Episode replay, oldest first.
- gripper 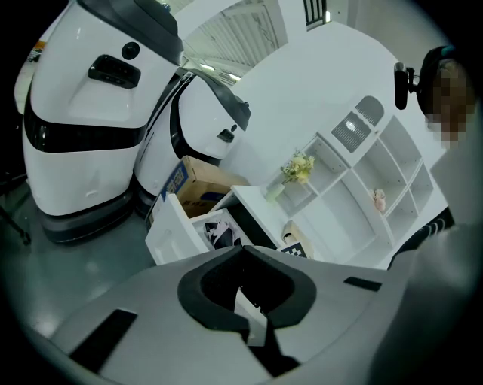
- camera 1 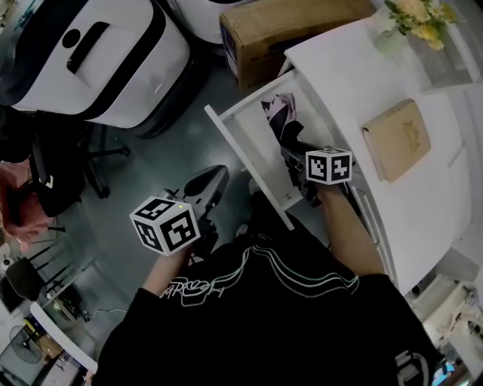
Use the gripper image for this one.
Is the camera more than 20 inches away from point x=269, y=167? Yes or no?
yes

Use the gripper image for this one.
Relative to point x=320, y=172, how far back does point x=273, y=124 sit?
about 6.6 inches

